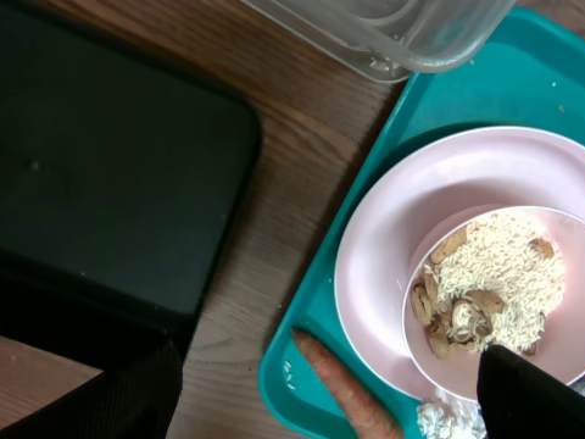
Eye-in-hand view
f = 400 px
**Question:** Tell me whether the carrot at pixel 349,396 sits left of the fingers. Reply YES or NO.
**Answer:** NO

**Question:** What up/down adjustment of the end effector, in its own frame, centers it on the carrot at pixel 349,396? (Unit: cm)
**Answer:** down by 15.2

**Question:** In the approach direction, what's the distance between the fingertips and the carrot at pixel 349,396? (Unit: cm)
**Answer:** 11.7

